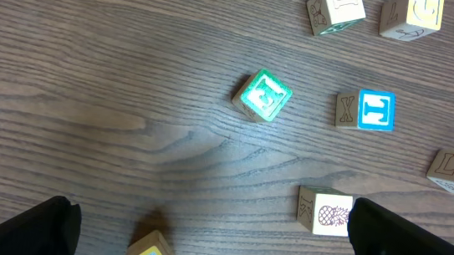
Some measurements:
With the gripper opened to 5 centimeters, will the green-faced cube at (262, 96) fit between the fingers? Yes.
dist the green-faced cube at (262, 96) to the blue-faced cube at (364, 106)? Around 8.1 centimeters.
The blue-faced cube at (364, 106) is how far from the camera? Around 20.9 centimeters.
